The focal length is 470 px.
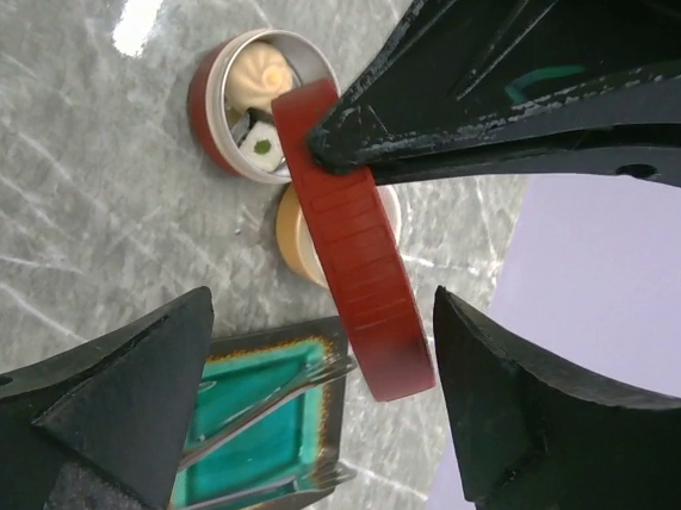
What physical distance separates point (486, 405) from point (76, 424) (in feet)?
0.248

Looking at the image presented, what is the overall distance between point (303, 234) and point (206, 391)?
158 millimetres

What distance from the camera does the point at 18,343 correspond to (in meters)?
0.313

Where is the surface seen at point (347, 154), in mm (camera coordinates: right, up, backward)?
(2, 26, -119)

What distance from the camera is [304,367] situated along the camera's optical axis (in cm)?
47.1

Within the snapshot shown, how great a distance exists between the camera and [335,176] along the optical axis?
0.124m

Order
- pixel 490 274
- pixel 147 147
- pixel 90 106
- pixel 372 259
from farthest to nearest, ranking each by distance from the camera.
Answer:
pixel 490 274 → pixel 147 147 → pixel 90 106 → pixel 372 259

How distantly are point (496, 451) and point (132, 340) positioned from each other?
7.7 centimetres

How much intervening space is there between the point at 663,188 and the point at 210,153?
579 mm

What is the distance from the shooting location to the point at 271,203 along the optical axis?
42.4 centimetres

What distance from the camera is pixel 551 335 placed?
65.1 centimetres

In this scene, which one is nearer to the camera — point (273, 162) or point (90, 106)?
point (90, 106)

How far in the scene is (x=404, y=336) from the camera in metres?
0.133

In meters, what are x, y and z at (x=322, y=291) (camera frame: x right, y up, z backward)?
(-0.019, -0.037, -0.484)

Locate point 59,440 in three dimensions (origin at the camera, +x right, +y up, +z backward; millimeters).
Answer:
(-42, -28, -71)

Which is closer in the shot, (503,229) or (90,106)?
(90,106)

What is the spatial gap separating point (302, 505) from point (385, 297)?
44.4 centimetres

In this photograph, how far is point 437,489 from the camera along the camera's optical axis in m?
0.691

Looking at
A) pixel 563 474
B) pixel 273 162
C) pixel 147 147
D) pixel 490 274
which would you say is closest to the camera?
pixel 563 474

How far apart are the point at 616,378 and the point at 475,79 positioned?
59.8 centimetres

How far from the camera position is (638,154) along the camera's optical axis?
0.113 metres

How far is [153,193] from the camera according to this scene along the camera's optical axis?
0.354m

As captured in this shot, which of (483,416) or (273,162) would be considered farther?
(273,162)
